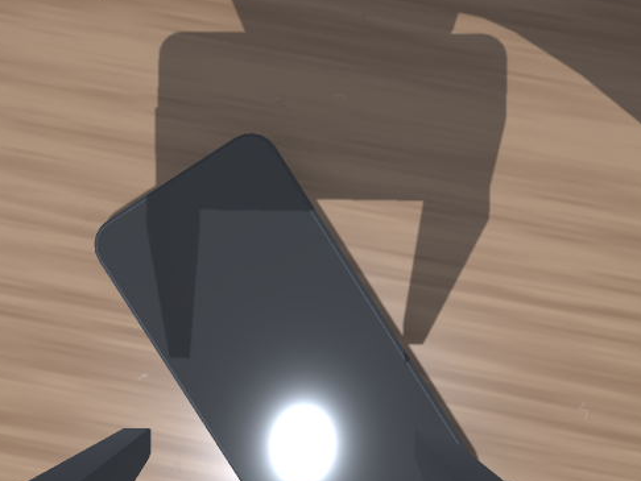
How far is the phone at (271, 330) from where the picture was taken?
14.9 cm.
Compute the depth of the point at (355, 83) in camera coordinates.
15.5 cm.
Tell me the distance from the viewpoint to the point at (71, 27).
15.6 cm.
